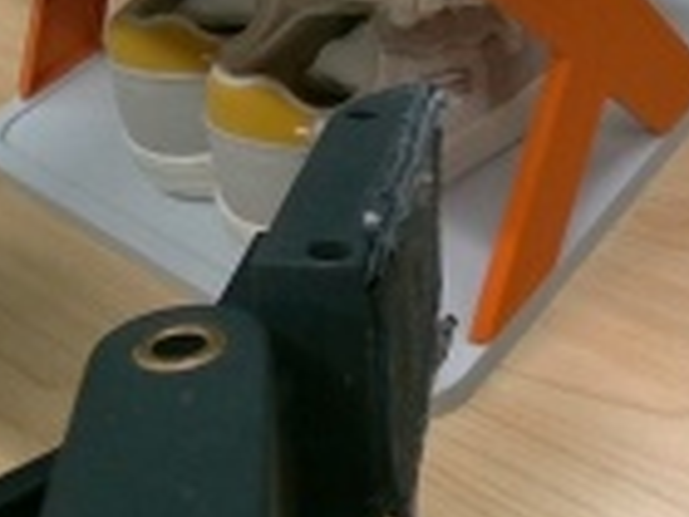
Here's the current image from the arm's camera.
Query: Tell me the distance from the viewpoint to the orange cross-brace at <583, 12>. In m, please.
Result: 0.286 m.
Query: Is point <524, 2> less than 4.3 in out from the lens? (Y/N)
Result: N.
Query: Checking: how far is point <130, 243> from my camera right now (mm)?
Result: 393 mm.
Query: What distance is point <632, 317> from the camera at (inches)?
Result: 13.2 in.
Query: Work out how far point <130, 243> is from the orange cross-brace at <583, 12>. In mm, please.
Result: 185 mm.
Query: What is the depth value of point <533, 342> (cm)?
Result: 33.8 cm.
